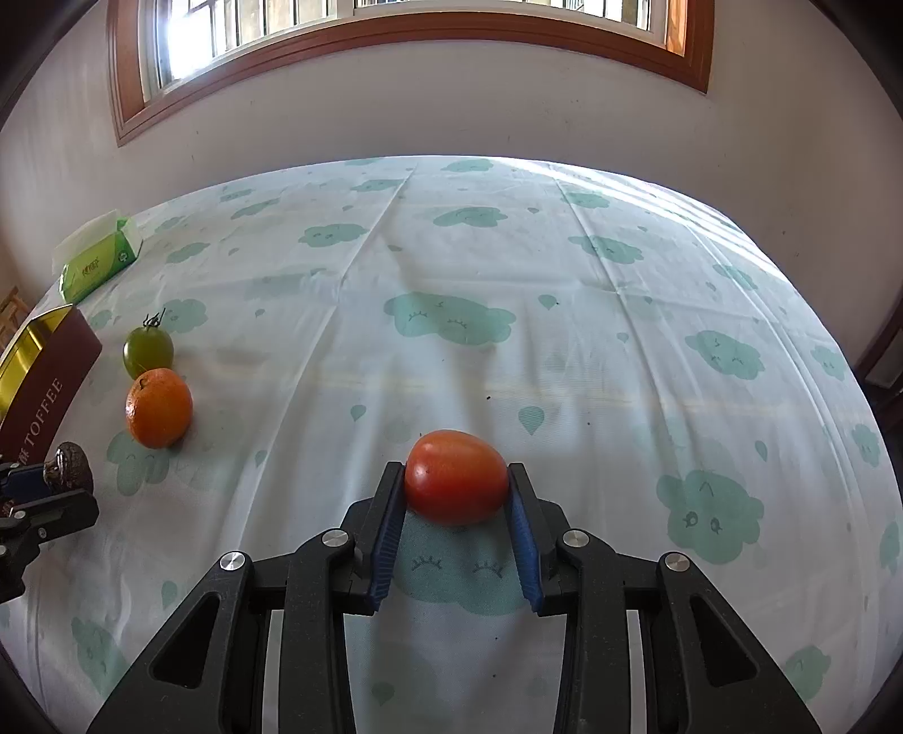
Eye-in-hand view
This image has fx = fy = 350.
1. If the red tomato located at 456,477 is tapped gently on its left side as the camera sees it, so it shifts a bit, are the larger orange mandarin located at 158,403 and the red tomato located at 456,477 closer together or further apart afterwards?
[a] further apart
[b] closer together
[a] further apart
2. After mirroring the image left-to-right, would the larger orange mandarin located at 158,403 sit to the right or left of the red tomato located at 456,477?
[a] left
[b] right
[b] right
